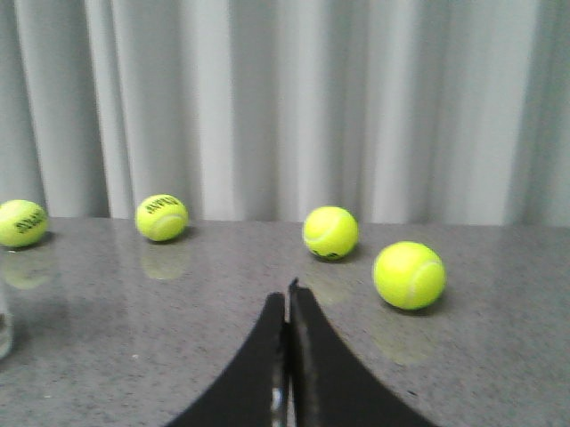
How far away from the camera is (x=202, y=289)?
1.619 ft

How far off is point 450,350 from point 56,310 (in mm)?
388

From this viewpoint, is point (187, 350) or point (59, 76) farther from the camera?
point (59, 76)

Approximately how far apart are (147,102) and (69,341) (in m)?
0.38

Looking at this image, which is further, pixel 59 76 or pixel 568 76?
pixel 59 76

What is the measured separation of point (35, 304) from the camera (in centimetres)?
47.6

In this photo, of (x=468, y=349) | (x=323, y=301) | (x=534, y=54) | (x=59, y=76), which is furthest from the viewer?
(x=59, y=76)

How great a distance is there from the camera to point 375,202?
68.5 centimetres

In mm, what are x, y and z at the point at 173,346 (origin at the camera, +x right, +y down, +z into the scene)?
(-98, 129, 396)

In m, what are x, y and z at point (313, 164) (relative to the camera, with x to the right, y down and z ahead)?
(0.047, -0.060, 0.672)

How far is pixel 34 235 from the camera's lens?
2.040ft

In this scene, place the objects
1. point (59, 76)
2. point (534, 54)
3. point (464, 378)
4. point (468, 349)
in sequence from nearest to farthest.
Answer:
point (464, 378), point (468, 349), point (534, 54), point (59, 76)

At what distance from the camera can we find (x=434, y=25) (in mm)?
604

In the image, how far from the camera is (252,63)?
2.120 feet

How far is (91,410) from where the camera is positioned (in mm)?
327

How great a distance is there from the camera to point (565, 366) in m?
0.35

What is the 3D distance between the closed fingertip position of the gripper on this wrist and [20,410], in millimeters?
316

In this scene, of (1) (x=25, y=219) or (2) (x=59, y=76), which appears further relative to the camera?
(2) (x=59, y=76)

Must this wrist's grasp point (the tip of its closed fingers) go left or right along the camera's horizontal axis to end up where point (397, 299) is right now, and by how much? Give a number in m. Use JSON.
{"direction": "right", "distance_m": 0.108}

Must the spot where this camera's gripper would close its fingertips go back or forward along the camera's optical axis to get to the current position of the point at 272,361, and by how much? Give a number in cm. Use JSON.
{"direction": "back", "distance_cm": 3.7}

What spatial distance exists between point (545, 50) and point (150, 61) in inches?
21.67

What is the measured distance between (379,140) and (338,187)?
0.10 m

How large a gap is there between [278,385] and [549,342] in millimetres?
400

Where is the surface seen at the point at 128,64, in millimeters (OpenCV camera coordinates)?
(-224, -203, 646)

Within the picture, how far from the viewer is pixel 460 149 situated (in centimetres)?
64.9

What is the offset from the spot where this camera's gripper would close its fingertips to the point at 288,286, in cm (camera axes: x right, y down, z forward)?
(0.4, 6.1, 37.6)

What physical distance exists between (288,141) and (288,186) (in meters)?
0.07
